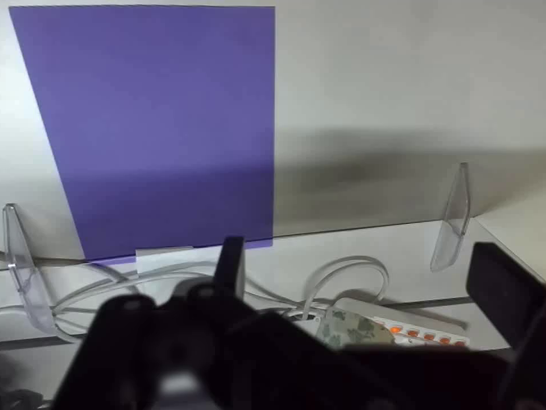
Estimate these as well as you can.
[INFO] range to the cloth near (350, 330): 0.343m
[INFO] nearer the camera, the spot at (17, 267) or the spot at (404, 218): the spot at (17, 267)
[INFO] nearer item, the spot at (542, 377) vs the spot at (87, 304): the spot at (542, 377)
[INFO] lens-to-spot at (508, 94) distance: 0.555m
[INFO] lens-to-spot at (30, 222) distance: 0.525m
